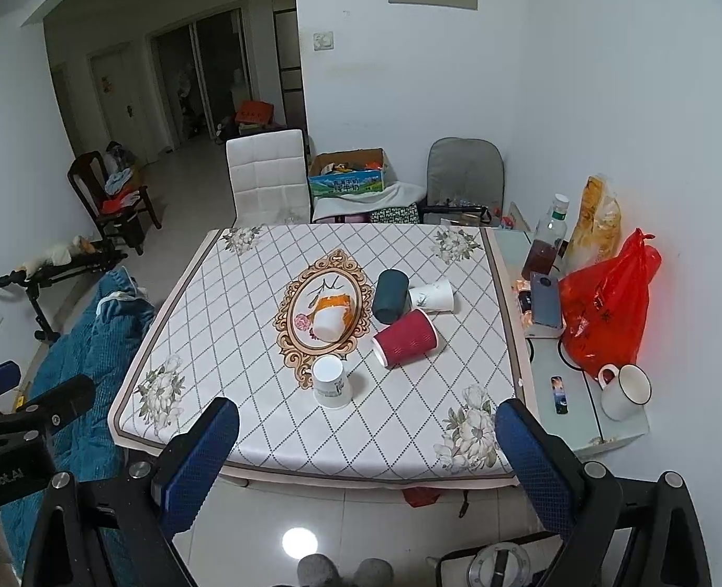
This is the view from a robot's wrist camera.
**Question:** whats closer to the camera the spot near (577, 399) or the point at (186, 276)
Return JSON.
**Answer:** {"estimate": "spot near (577, 399)"}

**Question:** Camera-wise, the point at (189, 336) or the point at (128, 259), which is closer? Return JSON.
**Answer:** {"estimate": "point at (189, 336)"}

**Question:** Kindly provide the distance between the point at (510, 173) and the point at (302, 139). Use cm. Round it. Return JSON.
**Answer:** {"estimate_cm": 104}

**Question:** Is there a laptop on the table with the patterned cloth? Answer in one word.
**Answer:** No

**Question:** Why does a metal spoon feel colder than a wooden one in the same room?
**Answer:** Metal conducts heat away from your hand faster than wood does.

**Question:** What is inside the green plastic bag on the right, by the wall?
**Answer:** The bag is red; its contents aren't clear.

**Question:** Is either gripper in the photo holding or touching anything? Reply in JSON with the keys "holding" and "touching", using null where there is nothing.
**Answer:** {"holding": null, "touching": null}

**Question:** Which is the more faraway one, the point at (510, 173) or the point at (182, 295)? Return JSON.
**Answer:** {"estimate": "point at (510, 173)"}

